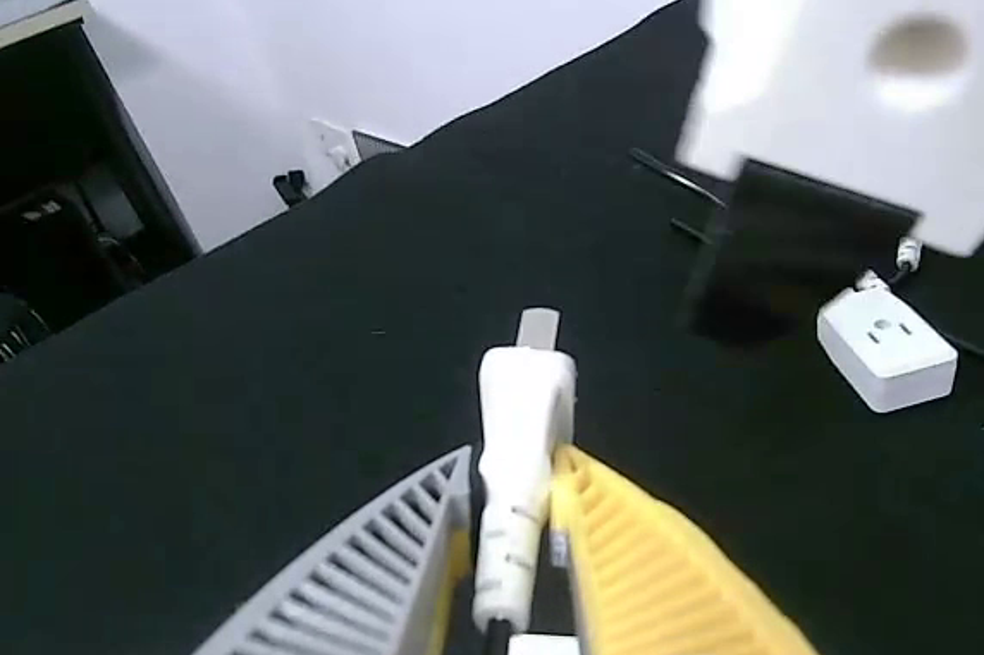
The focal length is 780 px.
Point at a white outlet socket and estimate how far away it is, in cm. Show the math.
Location: (886, 353)
Edge pixels: (847, 383), (922, 319)
Size in pixels = √((922 − 847)² + (383 − 319)²) = 99 px
Actual size ≈ 3.5 cm
Depth = focal length × actual size ÷ size in pixels = 780 × 3.5 ÷ 99 = 27.6 cm
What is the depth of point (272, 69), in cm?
149.3
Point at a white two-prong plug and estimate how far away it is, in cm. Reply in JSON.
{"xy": [520, 427], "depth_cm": 11.6}
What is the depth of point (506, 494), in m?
0.111
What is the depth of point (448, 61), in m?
1.170
